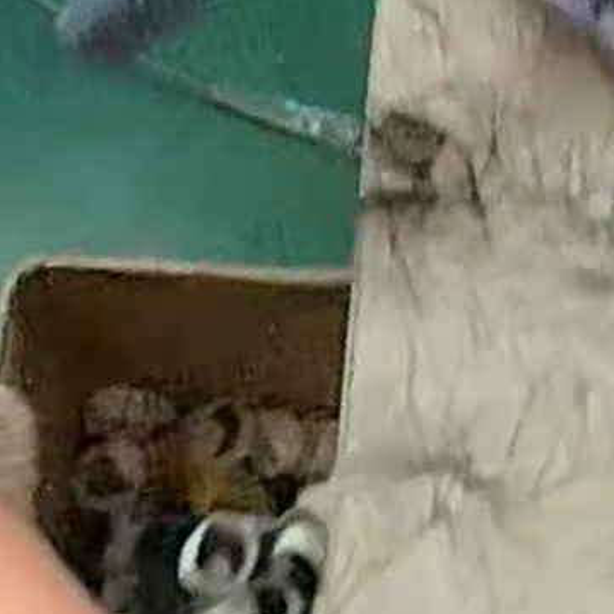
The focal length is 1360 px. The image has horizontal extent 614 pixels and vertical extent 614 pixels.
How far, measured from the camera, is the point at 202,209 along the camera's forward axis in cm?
133.0

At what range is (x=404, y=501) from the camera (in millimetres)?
414

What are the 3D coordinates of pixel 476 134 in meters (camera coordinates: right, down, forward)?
(0.059, -0.060, 0.470)

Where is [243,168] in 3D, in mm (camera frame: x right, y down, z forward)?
(-60, -132, 1303)

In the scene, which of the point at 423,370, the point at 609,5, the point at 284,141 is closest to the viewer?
the point at 609,5

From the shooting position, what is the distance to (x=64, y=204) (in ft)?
4.438

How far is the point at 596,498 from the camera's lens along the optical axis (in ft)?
1.346

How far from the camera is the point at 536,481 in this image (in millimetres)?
415

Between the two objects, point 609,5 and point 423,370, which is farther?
point 423,370

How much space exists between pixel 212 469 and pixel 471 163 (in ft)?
2.071

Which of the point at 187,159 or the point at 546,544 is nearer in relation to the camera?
the point at 546,544

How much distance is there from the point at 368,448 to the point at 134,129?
93.7cm

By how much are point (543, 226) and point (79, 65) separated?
3.104 feet

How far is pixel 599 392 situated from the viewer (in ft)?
1.391

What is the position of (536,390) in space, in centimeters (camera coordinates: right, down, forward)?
(7.2, 2.6, 42.6)

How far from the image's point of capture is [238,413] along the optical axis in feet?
3.462

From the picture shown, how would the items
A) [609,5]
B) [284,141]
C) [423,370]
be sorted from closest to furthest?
1. [609,5]
2. [423,370]
3. [284,141]

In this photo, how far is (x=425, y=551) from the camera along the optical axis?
1.336 feet

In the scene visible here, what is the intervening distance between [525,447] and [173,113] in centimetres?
93.2

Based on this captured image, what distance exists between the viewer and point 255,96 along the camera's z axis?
49.89 inches

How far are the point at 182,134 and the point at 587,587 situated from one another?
0.964 meters

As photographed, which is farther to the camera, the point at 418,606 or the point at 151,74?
the point at 151,74

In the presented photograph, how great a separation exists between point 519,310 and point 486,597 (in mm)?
92
